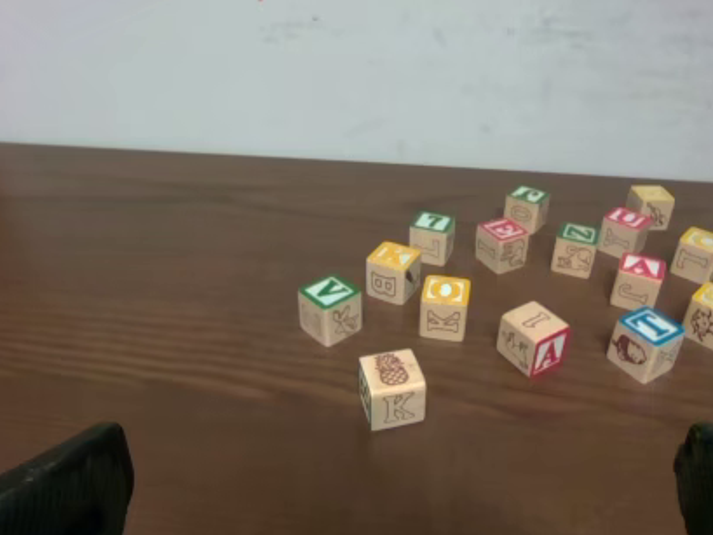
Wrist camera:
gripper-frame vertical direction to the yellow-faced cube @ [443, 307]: Down
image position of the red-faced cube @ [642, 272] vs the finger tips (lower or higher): Higher
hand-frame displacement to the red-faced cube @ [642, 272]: 16.8 cm right / 11.0 cm down / 27.7 cm forward
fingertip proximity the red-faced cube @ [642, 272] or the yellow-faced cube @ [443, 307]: The yellow-faced cube
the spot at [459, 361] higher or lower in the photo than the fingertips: Higher
